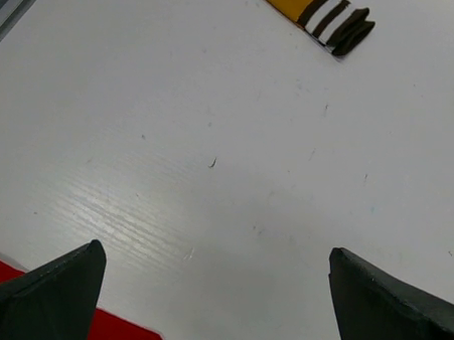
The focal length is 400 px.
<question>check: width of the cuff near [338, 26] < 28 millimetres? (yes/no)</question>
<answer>no</answer>
